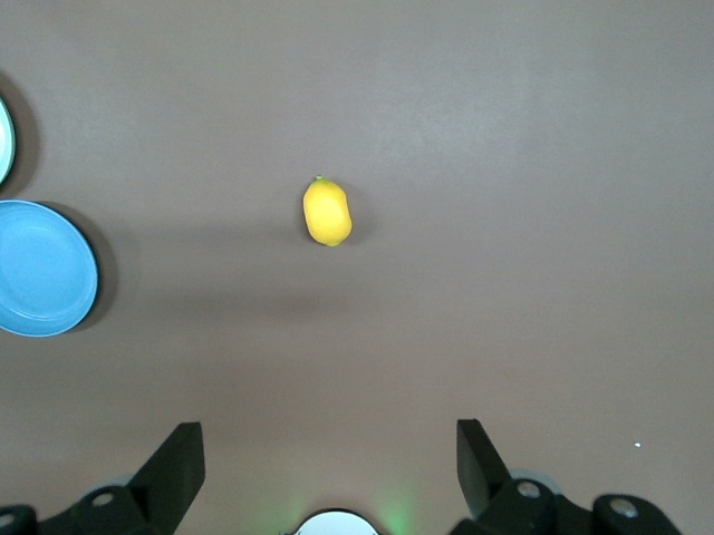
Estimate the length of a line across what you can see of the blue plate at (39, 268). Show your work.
Actual size ≈ 18.7 cm
Edges: (49, 207), (49, 336)
Apparent size = 336 - 207 = 129 px
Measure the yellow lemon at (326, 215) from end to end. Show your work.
Actual size ≈ 9.3 cm
Edges: (319, 176), (333, 247)
Apparent size = √((333 - 319)² + (247 - 176)²) = 72 px
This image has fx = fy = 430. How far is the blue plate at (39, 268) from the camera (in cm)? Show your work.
Distance = focal length × actual size / apparent size = 430 × 18.7 / 129 = 62.3 cm
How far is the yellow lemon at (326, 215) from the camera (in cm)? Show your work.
Distance = focal length × actual size / apparent size = 430 × 9.3 / 72 = 55.5 cm
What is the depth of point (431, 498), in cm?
69.9
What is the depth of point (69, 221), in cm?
60.5
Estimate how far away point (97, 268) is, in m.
0.620
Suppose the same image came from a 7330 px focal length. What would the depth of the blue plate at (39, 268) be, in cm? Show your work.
Distance = focal length × actual size / apparent size = 7330 × 18.7 / 129 = 1062.6 cm
